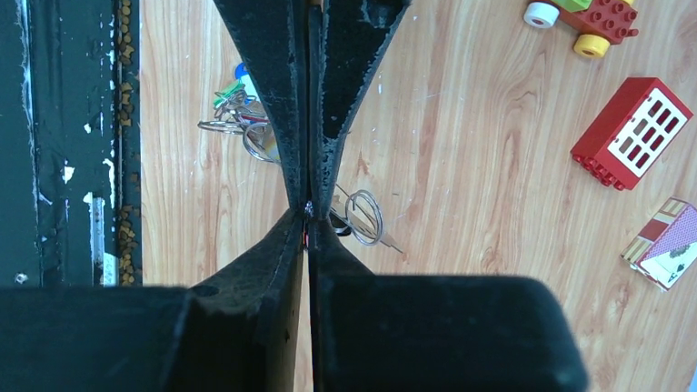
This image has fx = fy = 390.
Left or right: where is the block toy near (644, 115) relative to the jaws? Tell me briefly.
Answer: Relative to the end effector, the block toy near (644, 115) falls on the right.
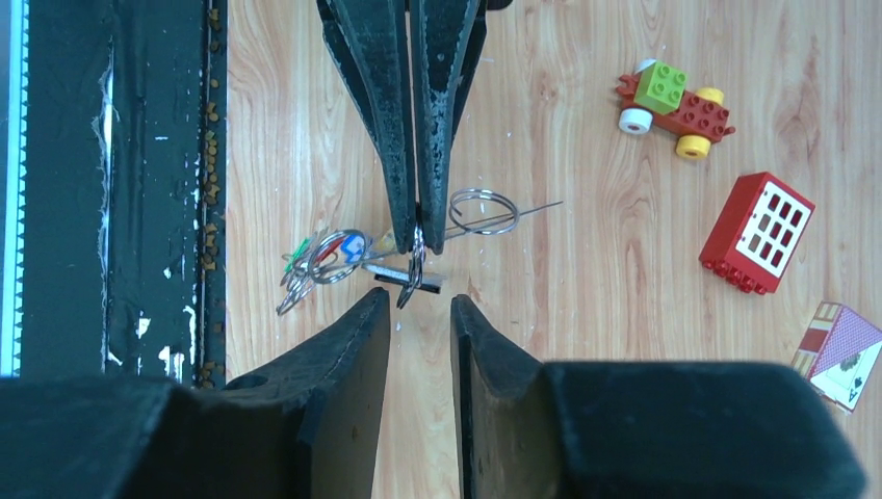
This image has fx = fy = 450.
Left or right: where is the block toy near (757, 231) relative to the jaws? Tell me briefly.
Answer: Relative to the end effector, the block toy near (757, 231) falls on the right.
